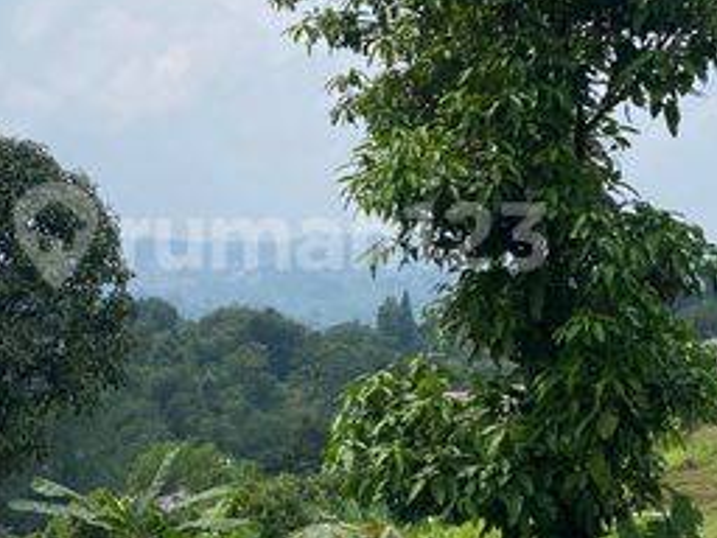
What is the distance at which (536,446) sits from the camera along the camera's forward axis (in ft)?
19.2

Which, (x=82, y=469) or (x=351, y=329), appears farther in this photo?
(x=351, y=329)

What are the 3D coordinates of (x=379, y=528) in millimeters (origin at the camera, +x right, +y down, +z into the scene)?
(40, 503, 2915)

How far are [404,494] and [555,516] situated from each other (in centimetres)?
61

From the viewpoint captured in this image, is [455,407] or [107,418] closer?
[455,407]

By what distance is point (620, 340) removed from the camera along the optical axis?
18.8ft

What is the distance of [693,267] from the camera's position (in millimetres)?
5935

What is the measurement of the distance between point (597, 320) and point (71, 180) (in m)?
10.6

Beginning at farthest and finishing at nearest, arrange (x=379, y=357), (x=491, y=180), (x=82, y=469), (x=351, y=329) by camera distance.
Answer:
(x=351, y=329), (x=379, y=357), (x=82, y=469), (x=491, y=180)

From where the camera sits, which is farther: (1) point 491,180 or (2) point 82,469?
(2) point 82,469

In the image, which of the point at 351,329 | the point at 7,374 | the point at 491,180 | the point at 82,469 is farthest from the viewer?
the point at 351,329

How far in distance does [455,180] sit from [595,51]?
2.92 feet

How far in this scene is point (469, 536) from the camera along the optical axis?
781 centimetres

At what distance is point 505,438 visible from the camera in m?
5.86

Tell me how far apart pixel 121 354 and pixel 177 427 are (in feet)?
56.0

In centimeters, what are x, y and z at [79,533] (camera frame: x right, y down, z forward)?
(-131, 124, 695)

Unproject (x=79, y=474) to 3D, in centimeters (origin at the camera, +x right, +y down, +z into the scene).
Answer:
(-576, 425, 3062)

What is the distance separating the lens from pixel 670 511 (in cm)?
610

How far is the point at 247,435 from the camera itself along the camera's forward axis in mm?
31617

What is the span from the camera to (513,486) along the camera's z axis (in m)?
5.87

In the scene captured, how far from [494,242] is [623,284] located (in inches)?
21.6

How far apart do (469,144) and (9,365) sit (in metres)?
9.48

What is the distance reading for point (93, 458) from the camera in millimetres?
30693
